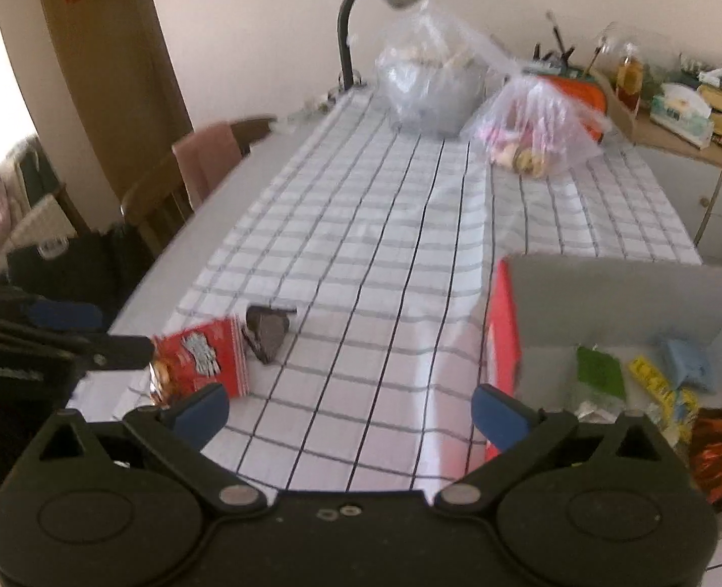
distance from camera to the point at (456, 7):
73.7 centimetres.
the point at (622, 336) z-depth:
29.7 centimetres.
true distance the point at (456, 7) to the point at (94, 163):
198.4 centimetres.
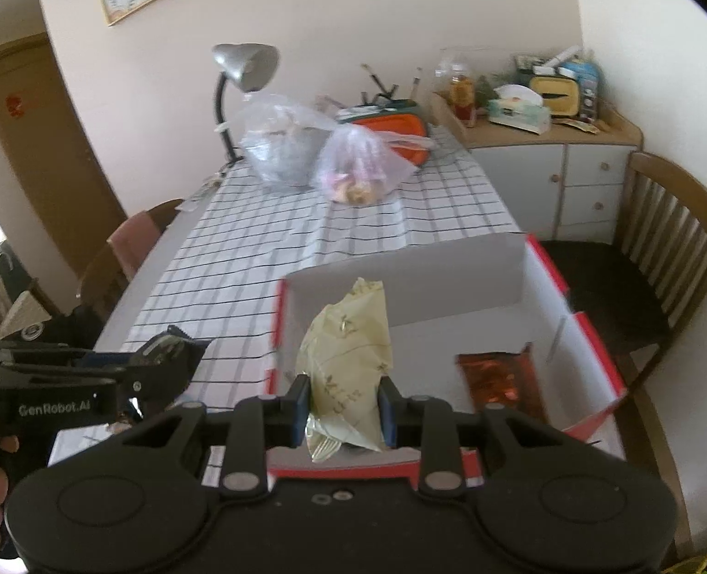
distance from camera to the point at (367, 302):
13.9 centimetres.
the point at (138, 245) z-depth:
86.0 centimetres.
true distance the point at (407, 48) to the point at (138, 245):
100.7 centimetres.
